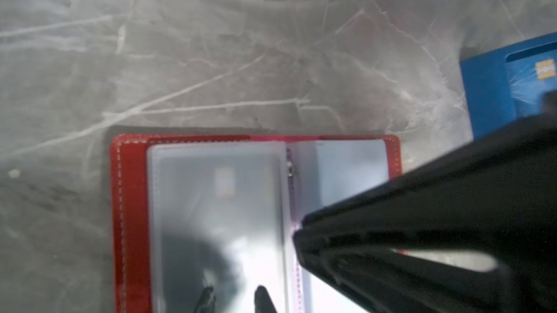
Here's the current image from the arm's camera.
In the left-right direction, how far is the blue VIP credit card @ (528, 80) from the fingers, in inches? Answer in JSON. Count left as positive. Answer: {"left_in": -8}
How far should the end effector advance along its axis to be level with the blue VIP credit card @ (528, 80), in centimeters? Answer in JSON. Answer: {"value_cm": 11}
